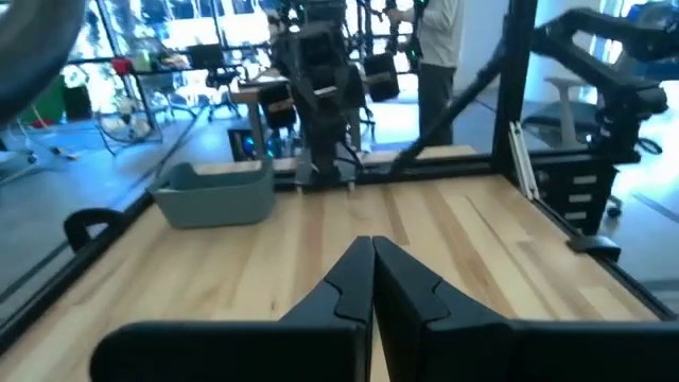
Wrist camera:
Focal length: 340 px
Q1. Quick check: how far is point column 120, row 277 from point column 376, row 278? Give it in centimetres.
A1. approx. 55.6 cm

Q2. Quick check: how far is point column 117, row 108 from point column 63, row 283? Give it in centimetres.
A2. approx. 463.9 cm

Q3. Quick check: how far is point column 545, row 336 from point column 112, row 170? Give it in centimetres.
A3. approx. 429.6 cm

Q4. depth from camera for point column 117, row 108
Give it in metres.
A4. approx. 4.268 m

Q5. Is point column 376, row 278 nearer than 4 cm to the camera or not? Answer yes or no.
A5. no

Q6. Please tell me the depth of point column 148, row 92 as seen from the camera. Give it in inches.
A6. approx. 170.8 in

